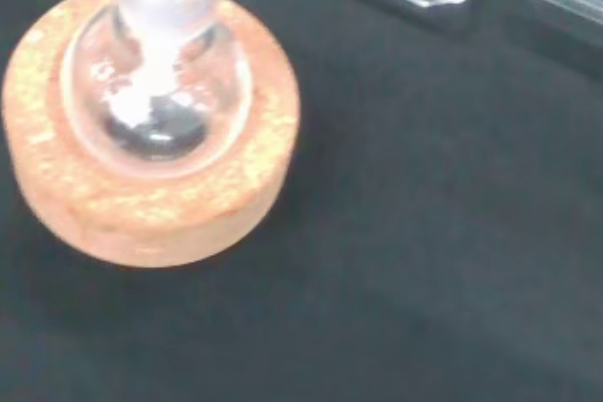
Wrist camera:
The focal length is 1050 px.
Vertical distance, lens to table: 29.0 centimetres
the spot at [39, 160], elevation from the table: 2.9 centimetres
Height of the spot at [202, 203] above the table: 2.9 centimetres
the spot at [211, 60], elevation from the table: 5.0 centimetres
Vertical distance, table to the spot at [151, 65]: 5.8 centimetres
